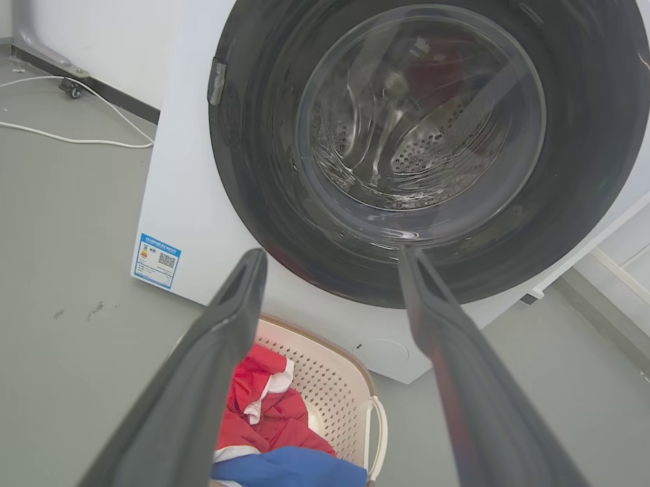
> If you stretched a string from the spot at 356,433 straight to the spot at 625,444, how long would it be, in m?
1.030
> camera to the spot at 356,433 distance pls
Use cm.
50.9
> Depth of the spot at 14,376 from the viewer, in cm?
47.5
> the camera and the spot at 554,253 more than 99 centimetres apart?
nope
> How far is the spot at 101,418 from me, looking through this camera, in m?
0.484
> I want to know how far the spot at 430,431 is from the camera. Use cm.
70.1
